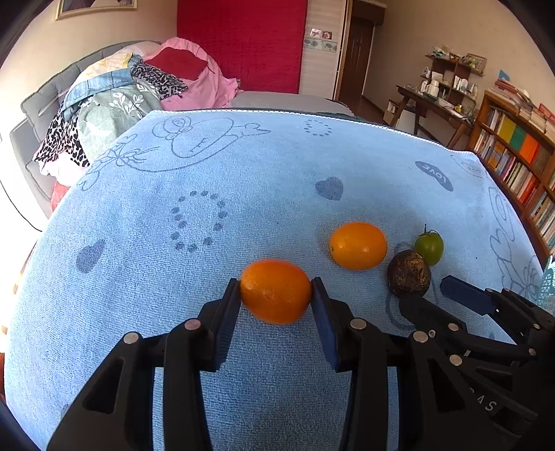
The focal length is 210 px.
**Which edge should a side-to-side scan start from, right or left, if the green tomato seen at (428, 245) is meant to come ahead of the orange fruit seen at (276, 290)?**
Right.

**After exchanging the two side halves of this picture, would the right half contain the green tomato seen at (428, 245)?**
No.

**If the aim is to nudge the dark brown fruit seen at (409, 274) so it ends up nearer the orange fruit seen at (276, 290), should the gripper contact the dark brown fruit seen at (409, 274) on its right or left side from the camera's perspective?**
Right.

